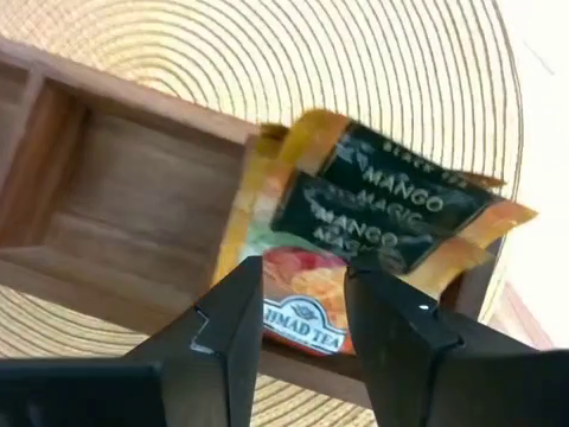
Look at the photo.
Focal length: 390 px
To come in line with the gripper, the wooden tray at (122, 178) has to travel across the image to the right.
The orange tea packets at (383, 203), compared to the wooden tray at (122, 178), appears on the right side in the image.
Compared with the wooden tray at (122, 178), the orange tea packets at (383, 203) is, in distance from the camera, closer.
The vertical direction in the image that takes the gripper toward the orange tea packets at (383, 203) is up.
